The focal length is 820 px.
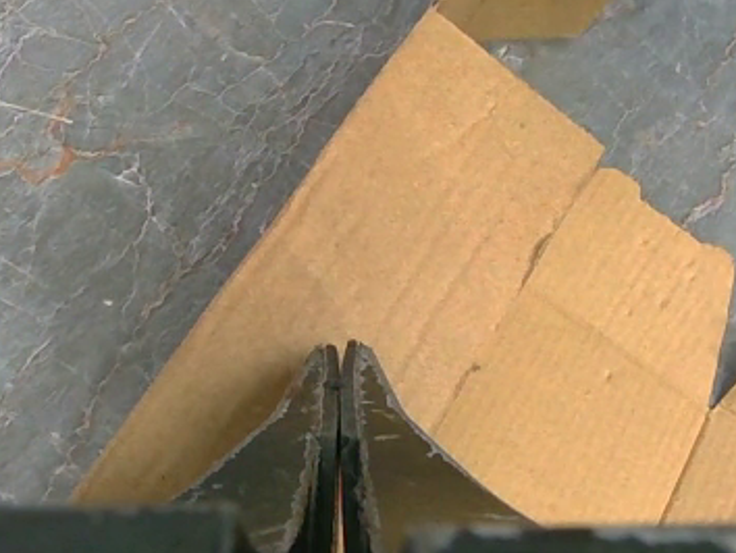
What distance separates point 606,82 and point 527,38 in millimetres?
32

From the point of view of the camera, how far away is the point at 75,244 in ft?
0.77

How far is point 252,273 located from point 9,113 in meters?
0.13

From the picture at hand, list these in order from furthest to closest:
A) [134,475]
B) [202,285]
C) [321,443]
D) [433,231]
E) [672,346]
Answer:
1. [672,346]
2. [202,285]
3. [433,231]
4. [134,475]
5. [321,443]

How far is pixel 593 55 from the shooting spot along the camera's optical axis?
0.949ft

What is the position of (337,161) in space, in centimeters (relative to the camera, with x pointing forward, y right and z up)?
(16.0, -0.6, 2.3)

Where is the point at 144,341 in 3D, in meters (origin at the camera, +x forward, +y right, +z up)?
(0.232, -0.064, -0.019)

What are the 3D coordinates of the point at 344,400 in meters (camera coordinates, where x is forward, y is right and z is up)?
(0.118, -0.004, -0.018)

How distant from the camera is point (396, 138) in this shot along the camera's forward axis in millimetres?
164

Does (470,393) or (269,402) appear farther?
(470,393)

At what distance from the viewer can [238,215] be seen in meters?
0.25

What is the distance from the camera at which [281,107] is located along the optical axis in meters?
0.26

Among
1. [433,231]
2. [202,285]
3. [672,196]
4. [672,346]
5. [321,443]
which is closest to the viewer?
[321,443]

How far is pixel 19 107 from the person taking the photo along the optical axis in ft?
0.79

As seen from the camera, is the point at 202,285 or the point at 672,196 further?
the point at 672,196

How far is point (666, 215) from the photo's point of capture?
10.93 inches

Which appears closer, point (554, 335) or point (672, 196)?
point (554, 335)

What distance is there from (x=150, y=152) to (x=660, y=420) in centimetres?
17.7

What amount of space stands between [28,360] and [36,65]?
0.09 metres

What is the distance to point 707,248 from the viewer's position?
274mm

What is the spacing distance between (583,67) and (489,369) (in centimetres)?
11.7

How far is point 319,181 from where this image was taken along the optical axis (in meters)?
0.16

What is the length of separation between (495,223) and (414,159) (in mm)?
21
